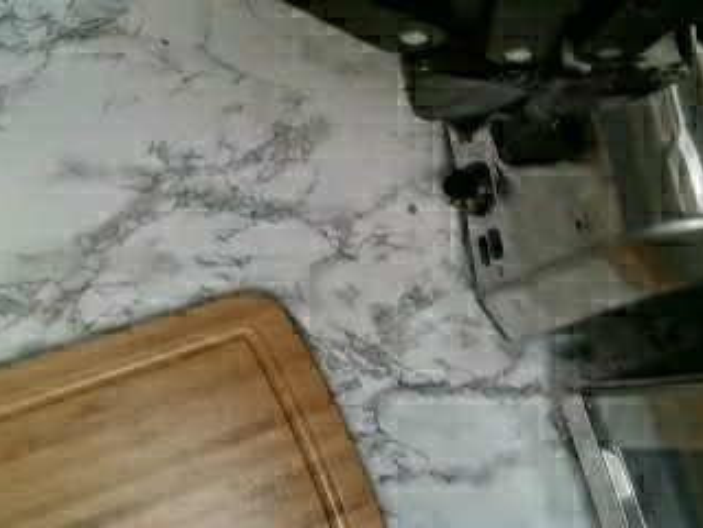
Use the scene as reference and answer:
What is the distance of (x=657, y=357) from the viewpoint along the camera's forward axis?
406 mm

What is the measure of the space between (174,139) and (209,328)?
114 mm

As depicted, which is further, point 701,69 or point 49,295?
point 49,295

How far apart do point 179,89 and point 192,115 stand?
1.8cm

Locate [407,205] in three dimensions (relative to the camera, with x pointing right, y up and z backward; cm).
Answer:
(3.3, 3.5, -40.3)

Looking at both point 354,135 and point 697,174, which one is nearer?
point 697,174

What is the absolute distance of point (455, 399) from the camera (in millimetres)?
384

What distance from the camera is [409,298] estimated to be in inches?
15.43

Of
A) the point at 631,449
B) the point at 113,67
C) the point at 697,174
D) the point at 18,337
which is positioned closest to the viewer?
the point at 697,174

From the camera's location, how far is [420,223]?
402 mm

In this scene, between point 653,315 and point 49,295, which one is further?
point 653,315

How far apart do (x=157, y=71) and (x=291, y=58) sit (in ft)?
0.258

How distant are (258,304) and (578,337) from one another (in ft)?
0.625

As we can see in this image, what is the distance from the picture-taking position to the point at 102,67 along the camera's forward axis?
0.393 m

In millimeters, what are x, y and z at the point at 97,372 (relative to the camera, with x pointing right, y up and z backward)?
(-126, -54, -341)

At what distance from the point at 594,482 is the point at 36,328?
0.976 ft

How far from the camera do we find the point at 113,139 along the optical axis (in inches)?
15.15

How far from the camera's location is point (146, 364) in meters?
0.346

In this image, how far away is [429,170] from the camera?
410 mm

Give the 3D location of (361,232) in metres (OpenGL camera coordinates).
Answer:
(0.006, 0.019, -0.396)

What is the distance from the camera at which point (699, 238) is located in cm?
23.0

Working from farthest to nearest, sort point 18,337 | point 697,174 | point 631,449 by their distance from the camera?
point 18,337
point 631,449
point 697,174

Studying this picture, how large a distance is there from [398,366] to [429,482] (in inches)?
2.55
